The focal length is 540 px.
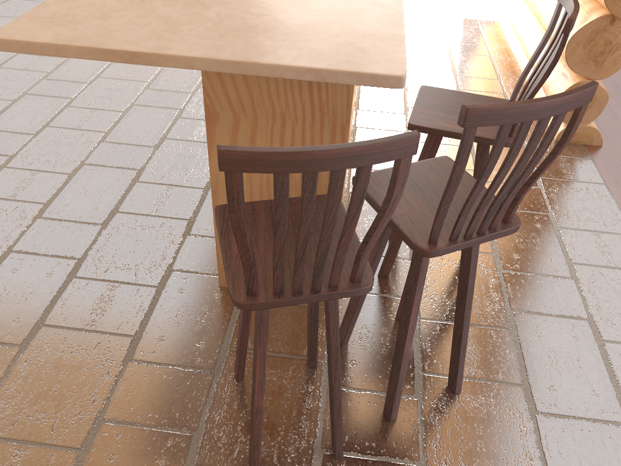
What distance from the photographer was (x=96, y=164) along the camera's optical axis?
3.31 m

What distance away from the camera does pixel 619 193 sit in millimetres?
3344

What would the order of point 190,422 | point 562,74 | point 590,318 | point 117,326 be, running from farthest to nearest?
point 562,74, point 590,318, point 117,326, point 190,422

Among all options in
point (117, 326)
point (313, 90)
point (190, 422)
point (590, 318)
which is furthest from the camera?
point (590, 318)

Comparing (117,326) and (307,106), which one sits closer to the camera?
(307,106)

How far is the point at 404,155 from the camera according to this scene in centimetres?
110

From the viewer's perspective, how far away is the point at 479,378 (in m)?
2.22

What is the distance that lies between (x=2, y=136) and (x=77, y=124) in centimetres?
46

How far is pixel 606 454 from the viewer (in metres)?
1.99

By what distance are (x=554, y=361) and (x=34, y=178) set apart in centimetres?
294

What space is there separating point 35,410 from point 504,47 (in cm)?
499

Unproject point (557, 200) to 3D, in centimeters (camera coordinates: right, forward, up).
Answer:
(149, 325, 20)

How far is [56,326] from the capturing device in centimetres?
233

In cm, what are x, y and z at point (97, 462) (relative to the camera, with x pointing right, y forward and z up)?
(-74, 187, -80)

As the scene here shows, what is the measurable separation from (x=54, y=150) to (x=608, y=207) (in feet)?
11.3

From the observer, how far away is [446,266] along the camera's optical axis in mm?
2744

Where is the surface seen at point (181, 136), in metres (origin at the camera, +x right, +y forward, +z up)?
(-0.87, 3.61, 0.65)

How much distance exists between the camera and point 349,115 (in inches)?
75.7

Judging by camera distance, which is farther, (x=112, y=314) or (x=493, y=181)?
(x=112, y=314)

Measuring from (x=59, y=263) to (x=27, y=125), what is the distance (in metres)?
1.50

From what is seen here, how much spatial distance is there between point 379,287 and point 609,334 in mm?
1054

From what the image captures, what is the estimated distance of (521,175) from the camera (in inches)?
57.0

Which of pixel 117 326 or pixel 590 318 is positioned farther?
pixel 590 318
